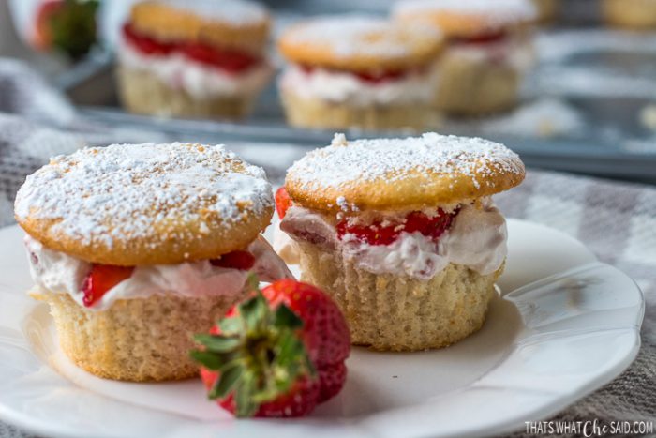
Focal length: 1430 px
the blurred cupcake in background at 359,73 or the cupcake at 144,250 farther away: The blurred cupcake in background.
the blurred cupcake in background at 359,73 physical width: 6.9 cm.
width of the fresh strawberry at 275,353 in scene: 3.7 cm.
